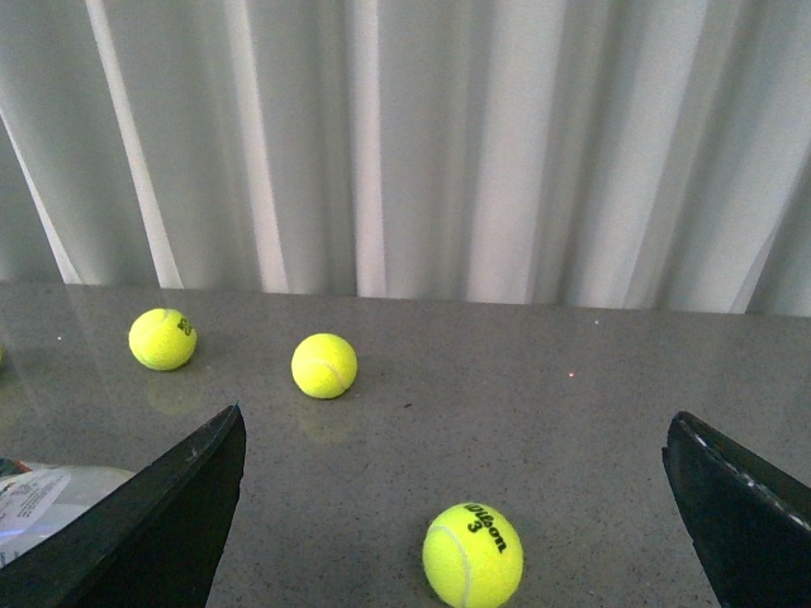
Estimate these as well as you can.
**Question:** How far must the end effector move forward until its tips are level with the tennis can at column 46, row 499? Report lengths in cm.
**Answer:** 14.2 cm from the fingertips.

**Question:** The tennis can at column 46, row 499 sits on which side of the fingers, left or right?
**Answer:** Left, as far as I can tell.

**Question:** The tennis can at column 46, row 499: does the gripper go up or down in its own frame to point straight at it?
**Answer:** Move down.

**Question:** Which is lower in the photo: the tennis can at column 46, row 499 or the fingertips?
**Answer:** The tennis can at column 46, row 499 is lower in the photo.

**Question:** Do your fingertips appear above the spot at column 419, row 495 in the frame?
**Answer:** Yes.

